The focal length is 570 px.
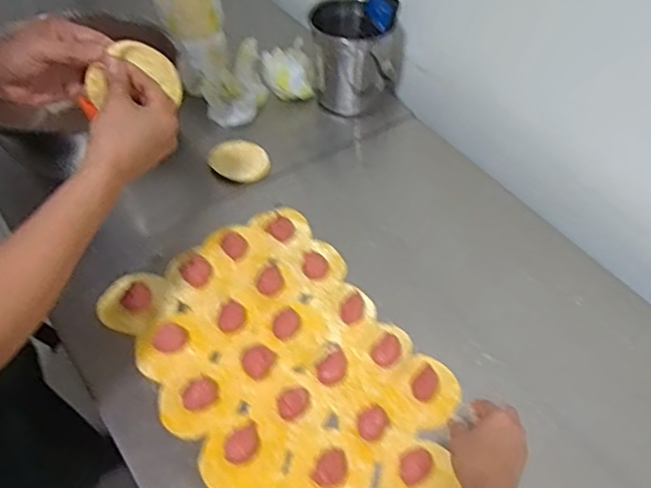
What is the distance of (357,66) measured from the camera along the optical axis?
35.29 inches

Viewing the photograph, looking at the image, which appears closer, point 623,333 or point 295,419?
point 295,419

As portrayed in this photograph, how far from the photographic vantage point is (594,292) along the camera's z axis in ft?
2.62

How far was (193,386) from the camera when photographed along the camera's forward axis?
59.6 cm

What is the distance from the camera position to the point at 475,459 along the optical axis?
0.46 meters

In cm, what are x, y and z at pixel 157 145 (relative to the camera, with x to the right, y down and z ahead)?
(-15.3, -8.9, 55.7)

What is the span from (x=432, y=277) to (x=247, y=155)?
1.092 feet

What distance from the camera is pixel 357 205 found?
0.90m

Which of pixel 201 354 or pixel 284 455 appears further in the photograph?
pixel 201 354

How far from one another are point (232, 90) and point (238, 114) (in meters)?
0.06

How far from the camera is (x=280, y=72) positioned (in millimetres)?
934

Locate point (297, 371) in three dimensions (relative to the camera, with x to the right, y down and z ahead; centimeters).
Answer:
(-3.0, 14.3, 62.9)

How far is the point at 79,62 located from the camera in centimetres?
59.3

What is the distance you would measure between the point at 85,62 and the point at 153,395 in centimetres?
33.8

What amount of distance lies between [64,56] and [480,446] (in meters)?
0.54

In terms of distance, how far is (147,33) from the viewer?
3.073ft

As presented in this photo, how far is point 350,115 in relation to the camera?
3.130ft

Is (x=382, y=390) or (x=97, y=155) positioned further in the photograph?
(x=382, y=390)

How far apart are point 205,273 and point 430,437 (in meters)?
0.34

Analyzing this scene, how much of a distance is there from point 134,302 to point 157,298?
1.04 inches

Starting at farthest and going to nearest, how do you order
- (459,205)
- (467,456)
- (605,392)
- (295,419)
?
1. (459,205)
2. (605,392)
3. (295,419)
4. (467,456)

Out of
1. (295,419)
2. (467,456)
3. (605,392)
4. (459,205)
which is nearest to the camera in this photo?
(467,456)

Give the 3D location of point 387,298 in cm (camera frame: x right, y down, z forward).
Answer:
(10.0, 8.7, 90.2)
